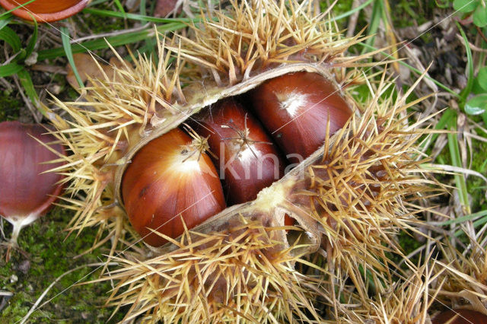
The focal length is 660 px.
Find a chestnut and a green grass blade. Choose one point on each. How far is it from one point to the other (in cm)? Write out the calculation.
Chestnut: at (170, 186), depth ≈ 15.9 cm
Green grass blade: at (109, 39), depth ≈ 20.4 cm
Offset in the image plane ≈ 5.0 cm
Depth offset = 20.4 − 15.9 = 4.5 cm
Total distance = √(offset in the image plane² + depth offset²) = √(5.0² + 4.5²) = 6.7 cm
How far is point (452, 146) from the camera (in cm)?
21.4
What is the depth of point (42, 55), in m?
0.204
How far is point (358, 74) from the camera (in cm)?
18.2
